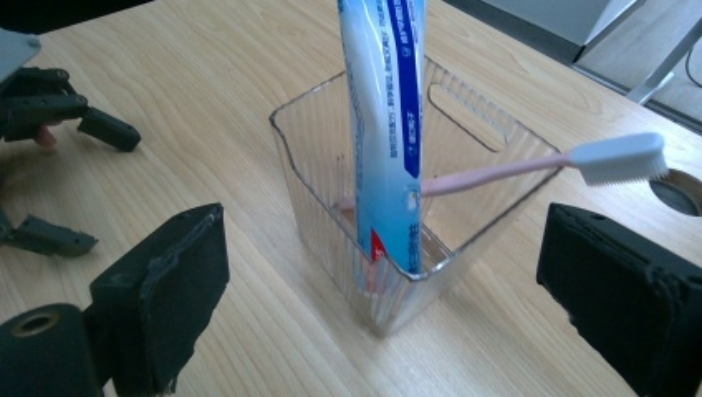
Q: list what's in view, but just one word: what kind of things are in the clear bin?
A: toiletries
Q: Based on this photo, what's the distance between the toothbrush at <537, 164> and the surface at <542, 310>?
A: 12.0 centimetres.
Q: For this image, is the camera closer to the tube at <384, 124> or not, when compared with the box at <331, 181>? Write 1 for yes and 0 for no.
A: 1
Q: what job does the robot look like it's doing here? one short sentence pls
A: It seems to be sorting toiletries into or out of a clear container.
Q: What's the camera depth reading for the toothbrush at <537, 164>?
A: 16.4 centimetres.
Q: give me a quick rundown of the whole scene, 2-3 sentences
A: A clear ribbed plastic bin sits on a light wood-grain table, holding a blue and white tube and a pink-handled toothbrush with a pale head. Black gripper jaws are on both sides of the bin, and a black mechanical hand is at the upper left. Part of the floor shows past the table edge at the top right.
